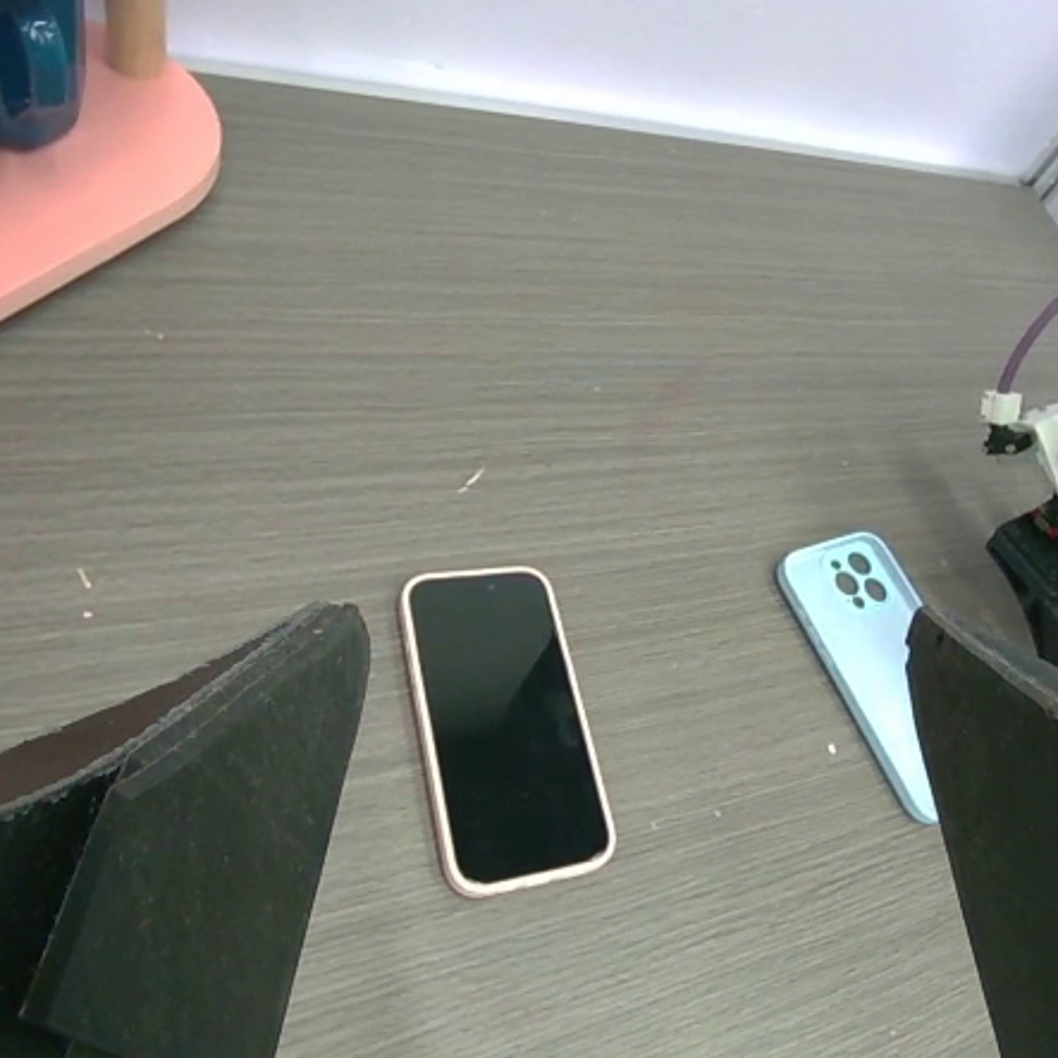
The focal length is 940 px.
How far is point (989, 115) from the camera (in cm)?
91.2
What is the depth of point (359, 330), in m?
0.531
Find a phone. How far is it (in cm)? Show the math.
Pixel: (514, 772)
Edge pixels: (473, 572), (535, 883)
Size in the image = √((535 - 473)² + (883 - 572)²) = 317 px
True size ≈ 14.9 cm
Distance = focal length × true size / size in the image = 940 × 14.9 / 317 = 44.2 cm
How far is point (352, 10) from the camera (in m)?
0.630
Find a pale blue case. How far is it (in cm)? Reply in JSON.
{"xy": [858, 629], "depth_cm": 54.6}
